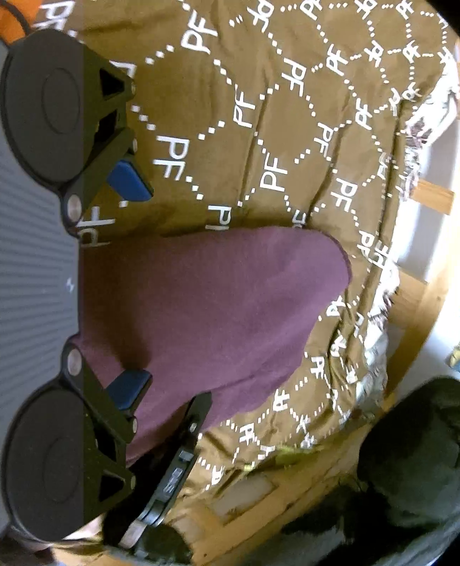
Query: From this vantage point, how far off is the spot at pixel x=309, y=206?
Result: 25.8 cm
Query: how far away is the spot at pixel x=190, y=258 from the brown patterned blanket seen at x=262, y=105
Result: 14.3 cm
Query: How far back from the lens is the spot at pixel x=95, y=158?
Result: 6.7 cm
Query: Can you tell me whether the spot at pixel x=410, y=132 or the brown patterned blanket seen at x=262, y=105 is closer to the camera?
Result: the brown patterned blanket seen at x=262, y=105
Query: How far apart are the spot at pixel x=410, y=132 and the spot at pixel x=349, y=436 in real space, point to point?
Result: 65.5 cm
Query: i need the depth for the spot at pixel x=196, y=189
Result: 19.4 cm
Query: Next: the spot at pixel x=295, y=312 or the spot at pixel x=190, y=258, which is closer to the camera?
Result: the spot at pixel x=190, y=258
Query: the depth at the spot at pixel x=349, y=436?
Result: 50.3 cm
